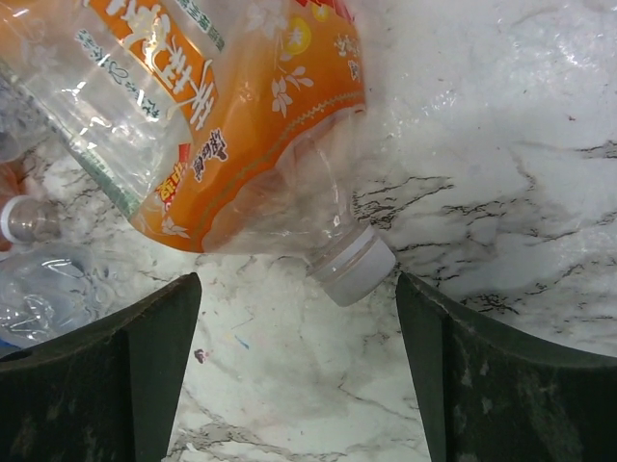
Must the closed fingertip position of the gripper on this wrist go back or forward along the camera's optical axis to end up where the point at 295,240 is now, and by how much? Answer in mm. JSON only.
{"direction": "forward", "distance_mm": 25}

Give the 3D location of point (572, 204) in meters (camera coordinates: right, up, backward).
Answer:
(0.086, 0.010, -0.124)

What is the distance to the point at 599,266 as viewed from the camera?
0.12 m

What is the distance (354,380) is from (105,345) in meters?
0.12

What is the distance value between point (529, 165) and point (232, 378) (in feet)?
0.60

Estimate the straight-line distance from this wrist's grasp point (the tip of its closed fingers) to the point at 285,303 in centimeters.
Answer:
4.0

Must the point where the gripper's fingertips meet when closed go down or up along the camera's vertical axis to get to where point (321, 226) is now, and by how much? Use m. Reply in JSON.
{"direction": "up", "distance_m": 0.023}

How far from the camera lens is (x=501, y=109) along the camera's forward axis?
126 millimetres

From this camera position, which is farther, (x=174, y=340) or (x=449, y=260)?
(x=449, y=260)

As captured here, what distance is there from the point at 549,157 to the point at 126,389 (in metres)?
0.14

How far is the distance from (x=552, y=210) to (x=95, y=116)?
169 millimetres

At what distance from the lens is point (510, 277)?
138 mm

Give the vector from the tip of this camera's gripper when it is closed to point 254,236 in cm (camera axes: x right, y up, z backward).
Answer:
(-2.2, 1.8, -3.4)

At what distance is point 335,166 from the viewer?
0.16 metres

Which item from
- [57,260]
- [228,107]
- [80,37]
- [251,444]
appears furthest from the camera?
[251,444]

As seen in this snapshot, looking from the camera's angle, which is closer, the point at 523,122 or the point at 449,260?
the point at 523,122

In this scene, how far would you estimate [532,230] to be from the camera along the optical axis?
0.429ft

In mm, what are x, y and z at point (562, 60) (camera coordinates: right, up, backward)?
(78, 54, -116)

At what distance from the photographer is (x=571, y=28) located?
0.371 ft

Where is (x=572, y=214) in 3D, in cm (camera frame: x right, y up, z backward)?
(8.7, 0.7, -12.5)

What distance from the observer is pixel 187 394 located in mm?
236

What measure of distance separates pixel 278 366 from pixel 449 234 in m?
0.11

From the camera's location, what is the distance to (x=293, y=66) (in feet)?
0.37

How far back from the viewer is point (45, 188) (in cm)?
24.8

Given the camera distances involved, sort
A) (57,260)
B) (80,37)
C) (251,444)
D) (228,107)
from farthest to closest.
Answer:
(251,444), (57,260), (80,37), (228,107)

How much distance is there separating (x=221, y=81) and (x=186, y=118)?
0.074 ft

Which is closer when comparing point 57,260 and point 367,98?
point 367,98
